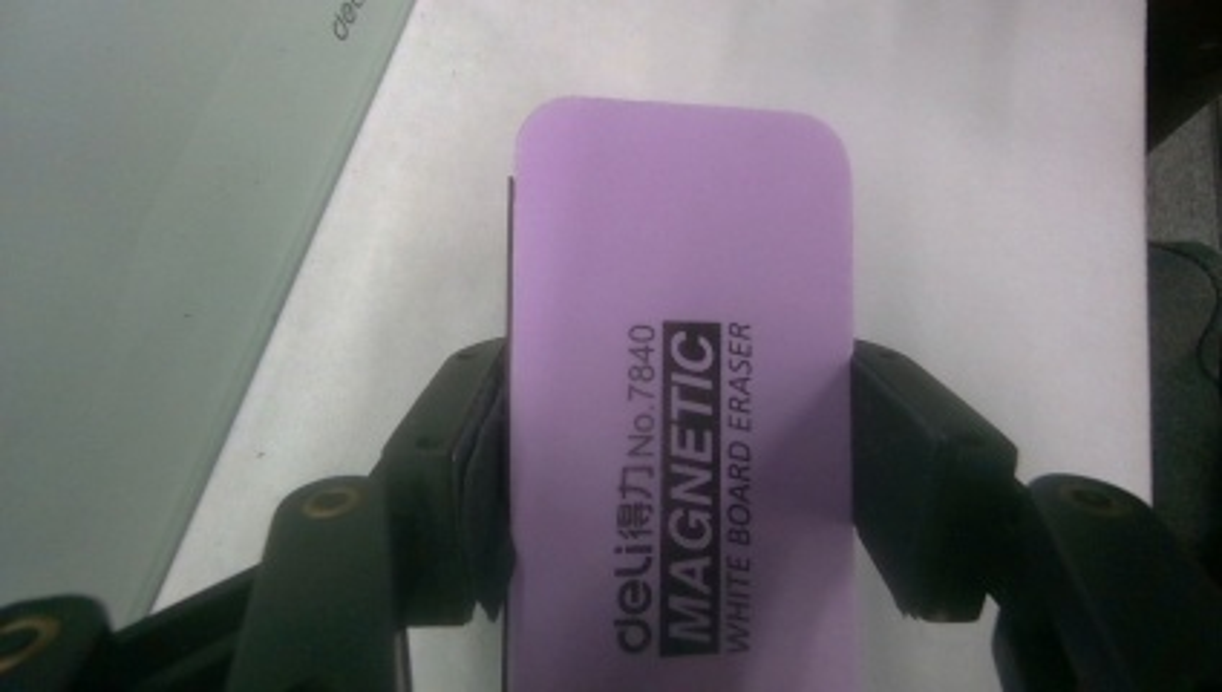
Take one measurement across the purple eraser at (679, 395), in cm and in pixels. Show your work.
True size ≈ 4.3 cm
Endpoints: (511, 395), (848, 395)
Size in pixels = 848 − 511 = 337 px
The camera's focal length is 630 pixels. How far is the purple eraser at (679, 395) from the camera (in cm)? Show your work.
Depth = focal length × true size ÷ size in pixels = 630 × 4.3 ÷ 337 = 8.0 cm
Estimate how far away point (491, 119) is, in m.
0.14
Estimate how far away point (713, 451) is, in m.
0.08
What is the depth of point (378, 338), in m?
0.13
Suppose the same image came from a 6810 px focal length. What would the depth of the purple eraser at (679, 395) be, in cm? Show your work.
Depth = focal length × true size ÷ size in pixels = 6810 × 4.3 ÷ 337 = 86.9 cm
